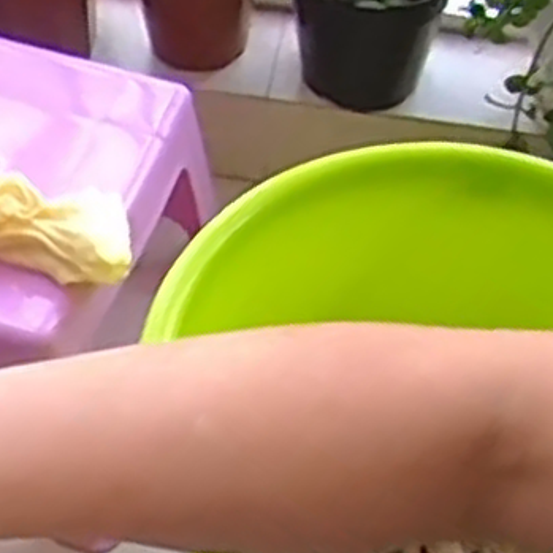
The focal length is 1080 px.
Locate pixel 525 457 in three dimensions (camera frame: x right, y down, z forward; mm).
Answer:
(76, 55, 324)

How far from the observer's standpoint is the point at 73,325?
0.669m

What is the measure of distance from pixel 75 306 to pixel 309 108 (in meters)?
0.336

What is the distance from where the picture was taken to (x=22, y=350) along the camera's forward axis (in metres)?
0.654

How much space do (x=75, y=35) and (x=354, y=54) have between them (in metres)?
0.222

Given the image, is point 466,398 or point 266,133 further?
point 266,133

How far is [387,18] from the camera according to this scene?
2.661 feet

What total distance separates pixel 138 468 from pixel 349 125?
645mm

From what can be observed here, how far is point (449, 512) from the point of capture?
33.9cm

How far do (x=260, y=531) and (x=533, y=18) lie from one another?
589 millimetres

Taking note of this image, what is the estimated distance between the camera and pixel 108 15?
3.249 ft

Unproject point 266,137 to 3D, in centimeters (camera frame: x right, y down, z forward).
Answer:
(-0.8, -12.4, 96.5)

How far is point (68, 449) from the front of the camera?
31.9 cm

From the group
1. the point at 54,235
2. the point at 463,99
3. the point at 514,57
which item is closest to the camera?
the point at 54,235

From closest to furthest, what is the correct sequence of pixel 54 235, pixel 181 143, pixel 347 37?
pixel 54 235 → pixel 181 143 → pixel 347 37

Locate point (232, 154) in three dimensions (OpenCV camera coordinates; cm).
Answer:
(-4.0, -11.2, 99.4)

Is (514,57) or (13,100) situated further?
(514,57)

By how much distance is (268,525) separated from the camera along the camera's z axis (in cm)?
34.6

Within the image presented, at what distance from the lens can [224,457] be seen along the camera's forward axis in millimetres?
325

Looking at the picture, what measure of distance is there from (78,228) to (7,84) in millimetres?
203

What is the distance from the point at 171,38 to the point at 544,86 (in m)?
0.314

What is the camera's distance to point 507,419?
323mm

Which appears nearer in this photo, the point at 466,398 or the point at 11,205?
the point at 466,398
